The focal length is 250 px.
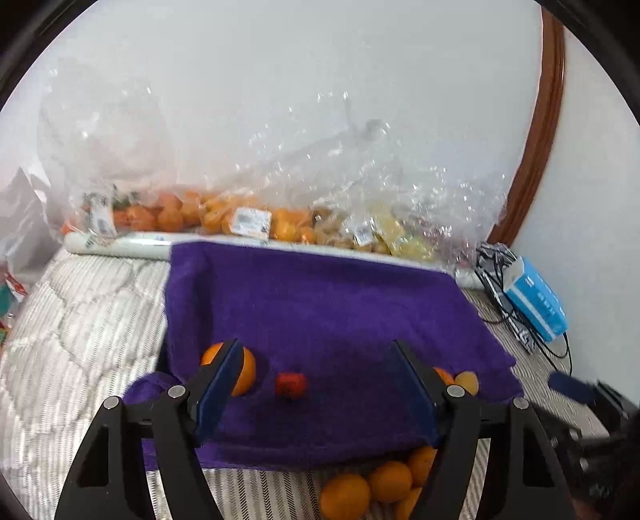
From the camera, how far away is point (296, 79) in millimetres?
280

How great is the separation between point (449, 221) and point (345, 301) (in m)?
0.23

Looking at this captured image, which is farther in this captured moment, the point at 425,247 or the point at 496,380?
the point at 425,247

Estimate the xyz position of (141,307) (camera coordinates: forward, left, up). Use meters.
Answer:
(0.206, 0.179, -0.030)

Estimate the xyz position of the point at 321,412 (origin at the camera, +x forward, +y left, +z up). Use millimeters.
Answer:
(170, -4, -105)

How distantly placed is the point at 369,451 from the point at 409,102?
48.4 cm

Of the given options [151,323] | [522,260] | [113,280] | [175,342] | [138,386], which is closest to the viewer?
[138,386]

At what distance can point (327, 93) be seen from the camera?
0.977 ft

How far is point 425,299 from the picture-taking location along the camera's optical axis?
12.02 inches

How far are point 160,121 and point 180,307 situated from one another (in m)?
0.25

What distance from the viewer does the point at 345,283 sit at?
0.947 feet

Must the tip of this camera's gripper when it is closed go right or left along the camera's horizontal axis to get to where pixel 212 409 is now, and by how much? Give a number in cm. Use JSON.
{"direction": "left", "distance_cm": 3.6}

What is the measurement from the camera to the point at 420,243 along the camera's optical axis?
0.34 meters

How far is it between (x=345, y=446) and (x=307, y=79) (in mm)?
435

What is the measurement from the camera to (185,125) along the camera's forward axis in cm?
26.8

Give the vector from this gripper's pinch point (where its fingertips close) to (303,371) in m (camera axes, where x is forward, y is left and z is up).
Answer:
(0.065, 0.010, -0.044)

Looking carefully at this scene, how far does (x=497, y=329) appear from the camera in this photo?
12.11 inches

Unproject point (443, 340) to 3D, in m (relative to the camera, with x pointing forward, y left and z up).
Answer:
(0.257, -0.151, -0.074)

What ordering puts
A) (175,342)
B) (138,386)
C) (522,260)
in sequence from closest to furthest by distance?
(138,386) → (175,342) → (522,260)

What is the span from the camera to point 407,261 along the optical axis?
0.33 m

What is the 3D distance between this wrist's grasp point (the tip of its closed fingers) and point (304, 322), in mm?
109

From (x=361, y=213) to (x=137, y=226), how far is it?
31.2 cm

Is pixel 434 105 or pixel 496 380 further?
pixel 434 105

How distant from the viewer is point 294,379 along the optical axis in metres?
0.17

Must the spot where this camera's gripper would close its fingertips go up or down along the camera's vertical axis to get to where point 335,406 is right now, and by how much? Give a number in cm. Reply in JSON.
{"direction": "down", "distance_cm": 6.8}

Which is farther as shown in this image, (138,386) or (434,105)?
(434,105)

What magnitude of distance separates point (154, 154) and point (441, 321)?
43.9 centimetres
